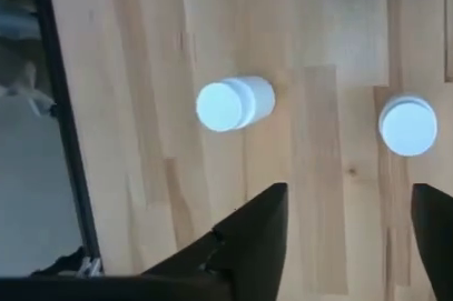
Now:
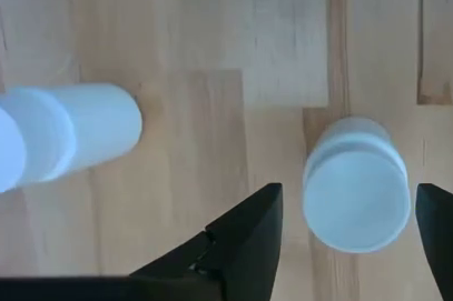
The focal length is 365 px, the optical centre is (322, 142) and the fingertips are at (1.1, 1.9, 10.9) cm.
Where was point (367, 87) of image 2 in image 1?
[413, 72]
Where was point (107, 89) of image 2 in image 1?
[256, 79]
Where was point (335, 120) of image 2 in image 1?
[394, 93]
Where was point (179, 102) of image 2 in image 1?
[298, 86]
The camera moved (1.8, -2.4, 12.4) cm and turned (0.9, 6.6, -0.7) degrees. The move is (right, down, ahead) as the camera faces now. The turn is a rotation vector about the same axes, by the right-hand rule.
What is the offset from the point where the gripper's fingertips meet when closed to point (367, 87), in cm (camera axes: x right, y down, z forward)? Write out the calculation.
Same point in image 1: (413, 72)
Lens distortion: small
With the camera's turn undone = (413, 72) rotated by (-0.9, -6.6, 0.7) degrees = (370, 80)
Parallax in y = 80 - 87 = -7 px, too small to triangulate
Estimated depth ≈ 18.2 cm
Right of the camera = (x - centre x) · depth / focal length = (367 - 322) · 18.2 / 365 = 2.2 cm
Down from the camera = (y - centre y) · depth / focal length = (87 - 142) · 18.2 / 365 = -2.7 cm
Offset = (right, down, depth) - fingertips = (2.2, -2.7, 18.2) - (1.1, 1.9, 10.9) = (1.1, -4.6, 7.3) cm
Is that point where the fingertips would close? no
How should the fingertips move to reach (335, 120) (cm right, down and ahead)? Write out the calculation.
Same point in image 1: (394, 93)
Lens distortion: small
With the camera's turn undone = (394, 93) rotated by (-0.9, -6.6, 0.7) degrees = (352, 100)
Parallax in y = 100 - 120 = -20 px
Pixels from centre = 100 - 142 = -42 px
Depth = (focal length · move down - pixels from centre · move ahead) / parallax = (365 · (-2.4) - (-42) · 12.4) / (-20) = (-876 - (-520.8)) / (-20) = -355.2 / (-20) = 17.8 cm
Right of the camera = (x - centre x) · depth / focal length = (335 - 322) · 17.8 / 365 = 0.6 cm
Down from the camera = (y - centre y) · depth / focal length = (120 - 142) · 17.8 / 365 = -1.1 cm
Offset = (right, down, depth) - fingertips = (0.6, -1.1, 17.8) - (1.1, 1.9, 10.9) = (-0.5, -3.0, 6.9) cm
Is that point where the fingertips would close? no
